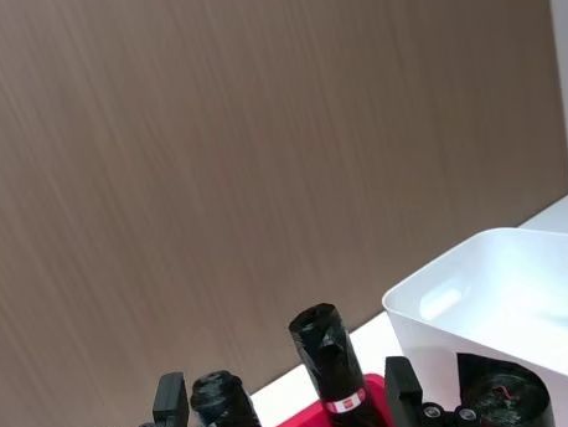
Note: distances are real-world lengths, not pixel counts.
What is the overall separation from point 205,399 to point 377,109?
44.6cm

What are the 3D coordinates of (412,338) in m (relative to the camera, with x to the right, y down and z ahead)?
(0.119, 0.116, 0.458)

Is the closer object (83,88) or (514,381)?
(514,381)

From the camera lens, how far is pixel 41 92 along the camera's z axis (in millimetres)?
456

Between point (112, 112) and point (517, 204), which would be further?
point (517, 204)

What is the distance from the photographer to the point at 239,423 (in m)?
0.351

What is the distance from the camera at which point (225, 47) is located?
540 millimetres

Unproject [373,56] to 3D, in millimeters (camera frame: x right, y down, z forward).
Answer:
(116, -204, 642)

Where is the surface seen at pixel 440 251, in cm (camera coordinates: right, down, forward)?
(23.5, 5.7, 74.3)

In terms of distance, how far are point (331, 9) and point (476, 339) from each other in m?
0.428

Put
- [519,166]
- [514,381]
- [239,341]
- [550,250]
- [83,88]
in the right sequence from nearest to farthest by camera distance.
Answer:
[514,381]
[83,88]
[550,250]
[239,341]
[519,166]

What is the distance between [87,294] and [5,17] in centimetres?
27.4

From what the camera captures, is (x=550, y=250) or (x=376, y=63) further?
(x=376, y=63)

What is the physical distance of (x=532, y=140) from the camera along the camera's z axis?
818mm

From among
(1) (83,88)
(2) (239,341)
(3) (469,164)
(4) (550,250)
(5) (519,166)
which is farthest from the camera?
(5) (519,166)

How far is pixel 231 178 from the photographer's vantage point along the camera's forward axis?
561 millimetres

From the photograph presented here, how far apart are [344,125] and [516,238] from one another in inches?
9.57

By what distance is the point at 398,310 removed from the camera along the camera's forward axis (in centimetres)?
50.4

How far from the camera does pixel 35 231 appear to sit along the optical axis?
465mm

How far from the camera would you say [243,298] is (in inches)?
23.06

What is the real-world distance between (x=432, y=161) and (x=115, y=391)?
516mm

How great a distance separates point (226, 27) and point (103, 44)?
5.32 inches

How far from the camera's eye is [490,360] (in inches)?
11.23
